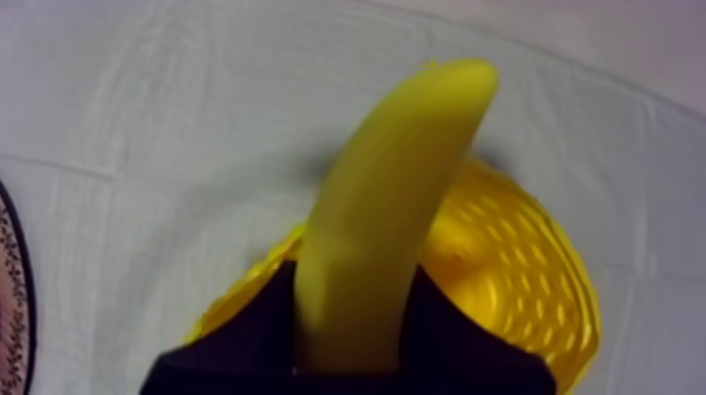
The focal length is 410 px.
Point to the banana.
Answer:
(389,210)

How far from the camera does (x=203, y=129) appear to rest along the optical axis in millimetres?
294

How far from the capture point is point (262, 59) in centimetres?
30.6

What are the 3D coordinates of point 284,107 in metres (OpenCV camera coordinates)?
(-0.061, -0.069, 0.301)

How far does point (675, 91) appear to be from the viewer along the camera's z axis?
0.314 meters

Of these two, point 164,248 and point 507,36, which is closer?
point 164,248

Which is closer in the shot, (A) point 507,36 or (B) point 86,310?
(B) point 86,310

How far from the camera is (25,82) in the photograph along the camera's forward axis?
0.289 meters

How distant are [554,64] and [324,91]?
20.6 cm

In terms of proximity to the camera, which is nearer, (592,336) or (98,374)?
(592,336)

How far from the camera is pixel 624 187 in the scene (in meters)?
0.312

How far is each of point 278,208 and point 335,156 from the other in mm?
56

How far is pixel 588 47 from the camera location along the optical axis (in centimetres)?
30.4

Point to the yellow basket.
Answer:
(519, 285)

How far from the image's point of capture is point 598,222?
1.004 feet

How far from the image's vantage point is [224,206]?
0.287 metres

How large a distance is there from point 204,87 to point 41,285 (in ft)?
0.738

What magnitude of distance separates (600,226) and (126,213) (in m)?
0.388

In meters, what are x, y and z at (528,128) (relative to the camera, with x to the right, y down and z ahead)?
(0.135, -0.058, 0.314)
